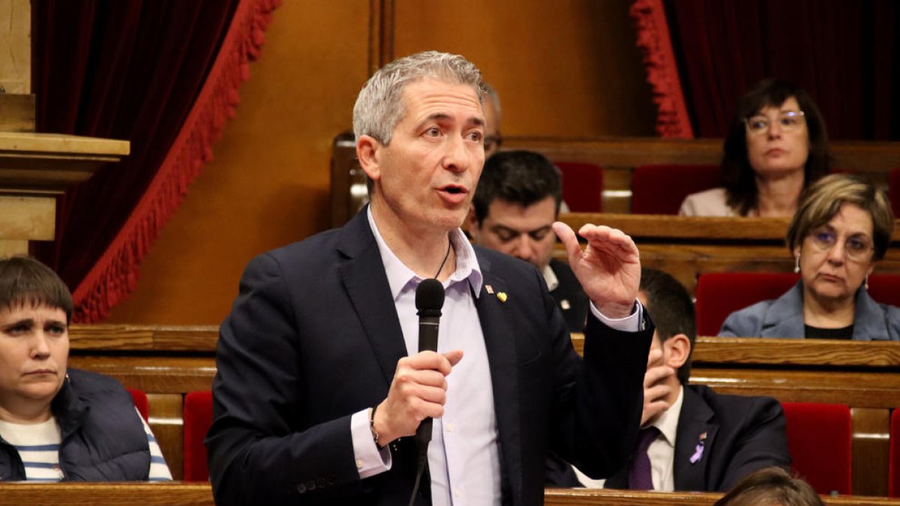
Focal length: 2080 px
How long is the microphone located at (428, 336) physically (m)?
0.21 meters
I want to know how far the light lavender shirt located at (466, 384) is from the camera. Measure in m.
2.60 meters
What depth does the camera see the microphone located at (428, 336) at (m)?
2.42 meters
